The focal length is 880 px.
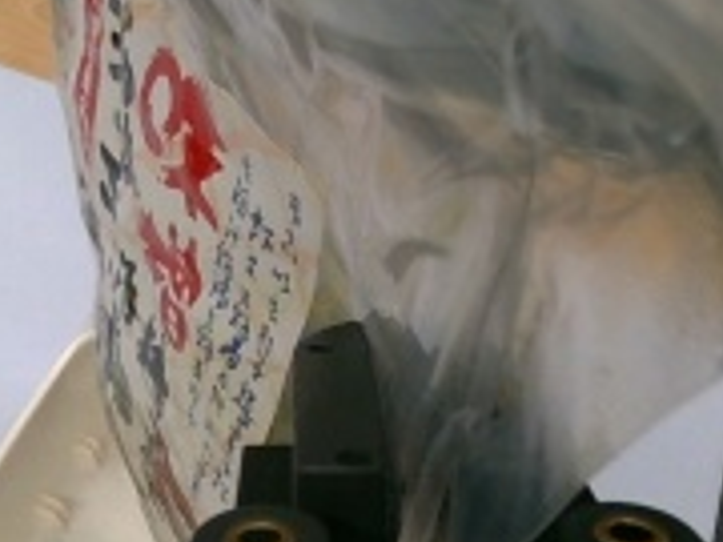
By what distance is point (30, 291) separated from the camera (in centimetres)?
35.5

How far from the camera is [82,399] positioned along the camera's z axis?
293 mm

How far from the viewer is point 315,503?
7.4cm

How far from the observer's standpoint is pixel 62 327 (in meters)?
0.35

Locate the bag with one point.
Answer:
(556, 154)

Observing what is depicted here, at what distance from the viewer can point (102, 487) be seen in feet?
1.00
